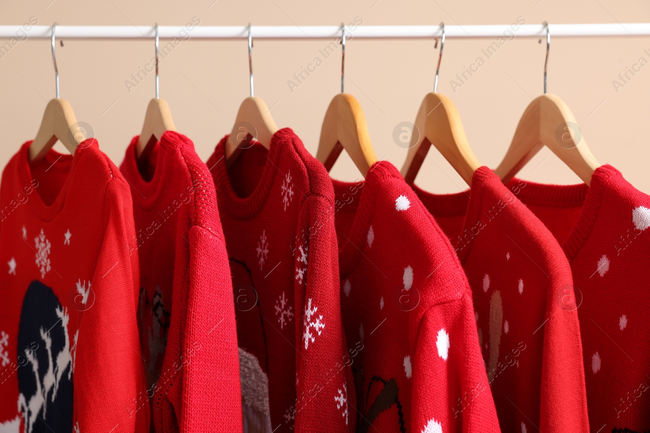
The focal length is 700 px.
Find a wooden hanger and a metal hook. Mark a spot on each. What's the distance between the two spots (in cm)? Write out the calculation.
Wooden hanger: pixel (439, 134), depth ≈ 87.7 cm
Metal hook: pixel (157, 64), depth ≈ 84.8 cm
Offset across the image ≈ 35.9 cm
Depth offset = 87.7 - 84.8 = 2.9 cm
Straight-line distance = √(offset across the image² + depth offset²) = √(35.9² + 2.9²) = 36.0 cm
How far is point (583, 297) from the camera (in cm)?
75.6
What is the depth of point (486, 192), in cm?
76.9
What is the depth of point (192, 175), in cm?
73.6
